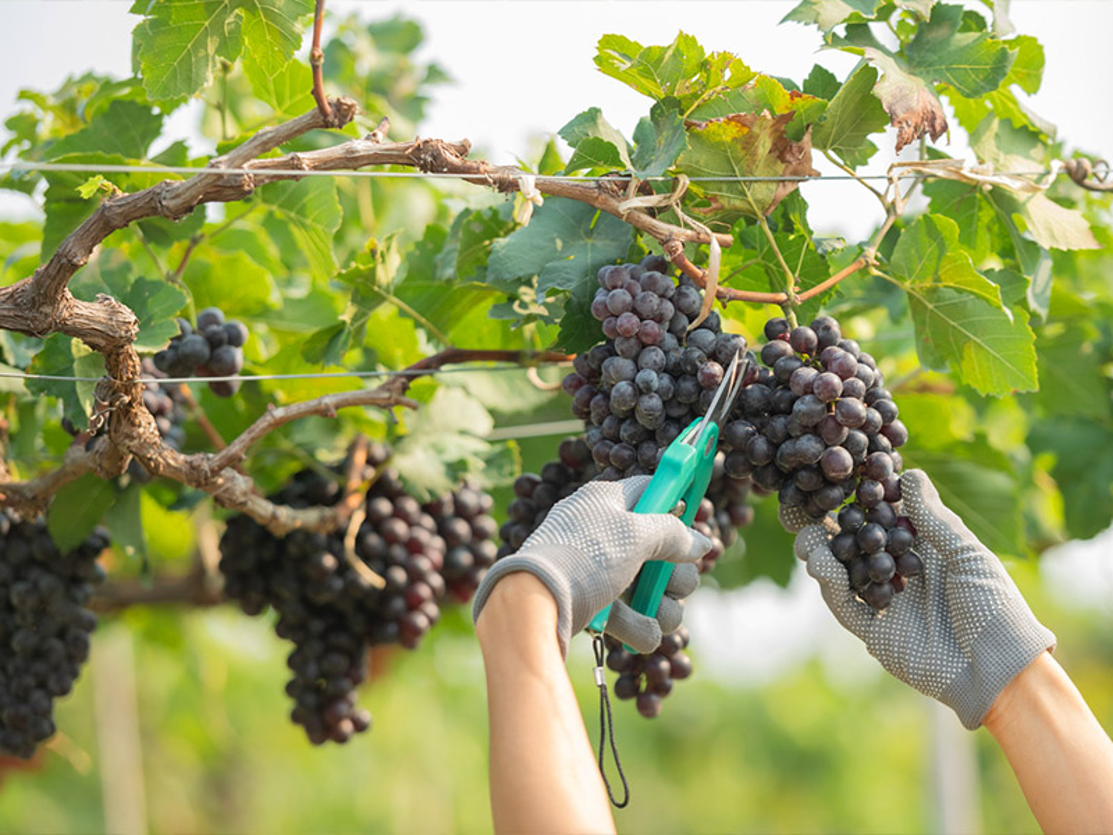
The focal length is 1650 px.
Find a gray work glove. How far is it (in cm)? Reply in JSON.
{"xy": [935, 607], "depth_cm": 98.9}
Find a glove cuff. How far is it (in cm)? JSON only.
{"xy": [996, 663], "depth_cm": 95.3}
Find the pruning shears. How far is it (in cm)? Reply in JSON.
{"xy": [682, 484], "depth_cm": 95.7}
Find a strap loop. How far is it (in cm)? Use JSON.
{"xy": [607, 727], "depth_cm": 103.2}
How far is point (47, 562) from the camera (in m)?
1.310
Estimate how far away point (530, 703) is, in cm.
88.6
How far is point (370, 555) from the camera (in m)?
1.341
